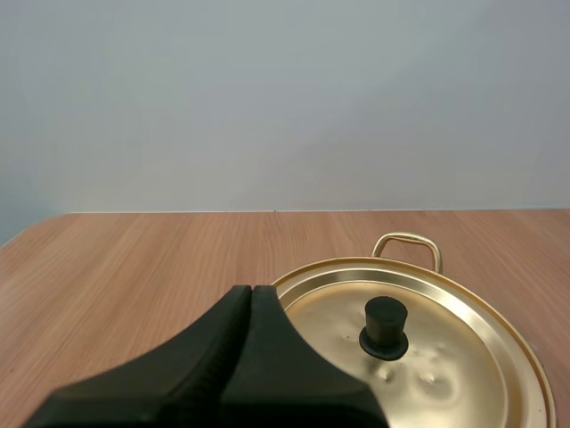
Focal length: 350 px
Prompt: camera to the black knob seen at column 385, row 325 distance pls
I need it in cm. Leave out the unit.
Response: 18

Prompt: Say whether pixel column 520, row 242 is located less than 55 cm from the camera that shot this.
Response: Yes.

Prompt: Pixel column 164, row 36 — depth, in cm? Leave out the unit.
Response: 40

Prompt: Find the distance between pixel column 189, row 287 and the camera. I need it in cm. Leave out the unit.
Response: 36

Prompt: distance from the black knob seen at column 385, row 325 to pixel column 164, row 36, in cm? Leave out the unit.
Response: 39

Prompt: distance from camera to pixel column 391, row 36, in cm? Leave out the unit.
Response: 40

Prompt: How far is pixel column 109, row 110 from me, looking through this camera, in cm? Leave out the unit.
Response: 43

